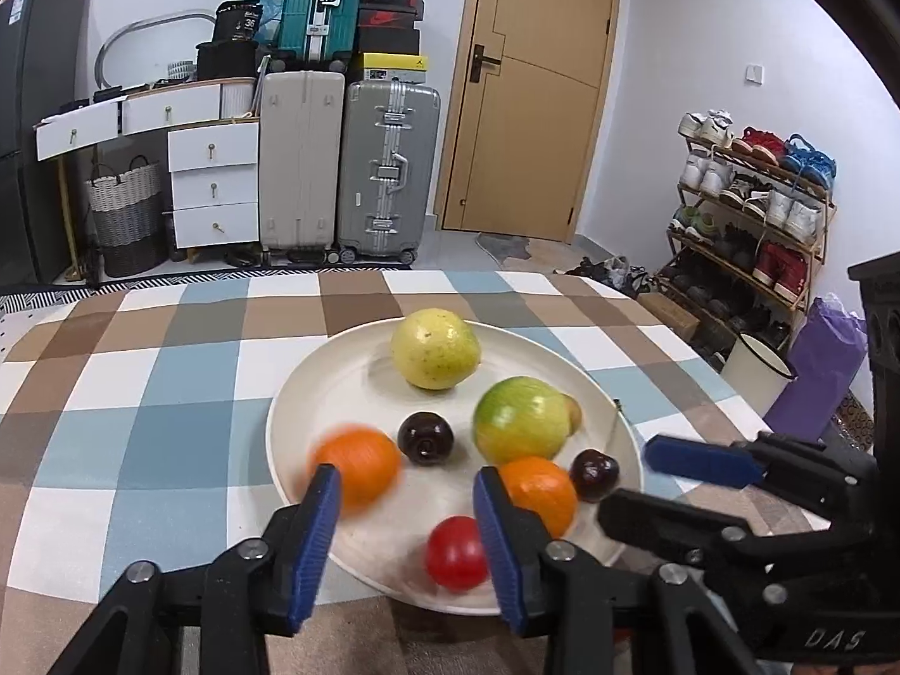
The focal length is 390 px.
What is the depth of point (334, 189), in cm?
131.0
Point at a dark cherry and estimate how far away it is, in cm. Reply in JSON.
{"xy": [422, 438], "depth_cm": 18.4}
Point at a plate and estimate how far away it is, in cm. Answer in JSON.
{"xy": [348, 381], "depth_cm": 23.2}
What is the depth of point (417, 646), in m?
0.125
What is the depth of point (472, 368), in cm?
22.6
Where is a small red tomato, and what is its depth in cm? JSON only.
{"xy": [454, 553], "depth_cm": 13.0}
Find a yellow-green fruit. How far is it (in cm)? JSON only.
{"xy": [436, 350], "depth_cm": 21.4}
